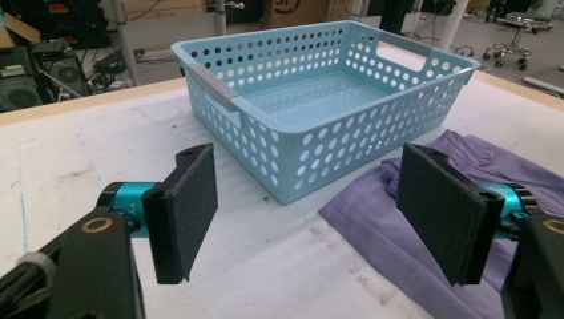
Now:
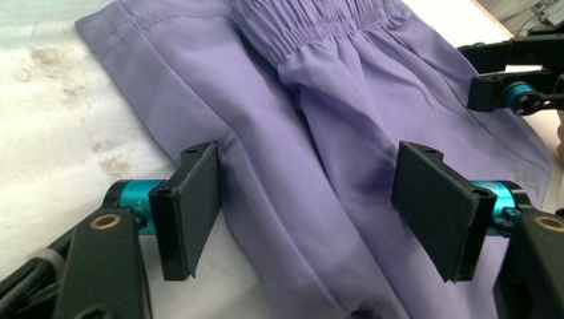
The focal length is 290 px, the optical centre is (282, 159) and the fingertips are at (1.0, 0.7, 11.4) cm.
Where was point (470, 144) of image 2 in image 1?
out of view
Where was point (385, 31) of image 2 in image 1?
[478, 170]
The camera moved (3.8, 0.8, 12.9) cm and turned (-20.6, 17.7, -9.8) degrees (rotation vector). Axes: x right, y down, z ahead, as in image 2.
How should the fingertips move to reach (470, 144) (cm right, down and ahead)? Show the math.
Match in image 1: out of view, so can't triangulate
Depth: about 18.6 cm
Right of the camera = (x - centre x) * depth / focal length = (470 - 282) * 18.6 / 290 = 12.1 cm
Down from the camera = (y - centre y) * depth / focal length = (144 - 159) * 18.6 / 290 = -1.0 cm
Offset = (right, down, depth) - fingertips = (12.1, -1.0, 18.6) - (1.0, 0.7, 11.4) = (11.1, -1.7, 7.2) cm
If I closed now, would that point be between the fingertips? no
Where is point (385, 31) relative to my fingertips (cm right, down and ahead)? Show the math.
Match in image 1: (478, 170)
Lens distortion: small
With the camera's turn undone = (478, 170) rotated by (20.6, -17.7, 9.8) degrees = (375, 91)
Parallax in y = 91 - 31 = 60 px
Pixels from centre = 91 - 159 = -68 px
Depth = (focal length * move down - pixels from centre * move ahead) / parallax = (290 * 0.8 - (-68) * 12.9) / 60 = (232 - (-877.2)) / 60 = 1109.2 / 60 = 18.5 cm
Right of the camera = (x - centre x) * depth / focal length = (385 - 282) * 18.5 / 290 = 6.6 cm
Down from the camera = (y - centre y) * depth / focal length = (31 - 159) * 18.5 / 290 = -8.2 cm
Offset = (right, down, depth) - fingertips = (6.6, -8.2, 18.5) - (1.0, 0.7, 11.4) = (5.6, -8.9, 7.1) cm
If I closed now, would that point be between the fingertips? no
